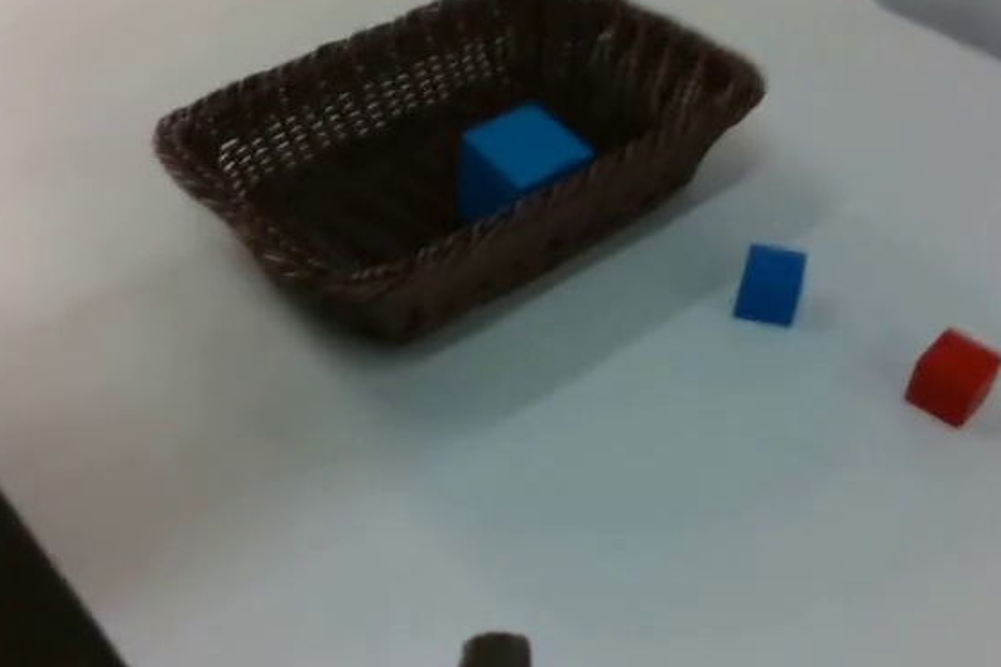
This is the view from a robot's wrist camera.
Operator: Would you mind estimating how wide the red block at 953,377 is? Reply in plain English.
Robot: I'd estimate 4 cm.
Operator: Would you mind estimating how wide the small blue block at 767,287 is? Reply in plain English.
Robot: I'd estimate 3 cm.
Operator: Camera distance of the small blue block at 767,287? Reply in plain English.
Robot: Around 55 cm.
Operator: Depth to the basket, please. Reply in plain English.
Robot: About 48 cm.
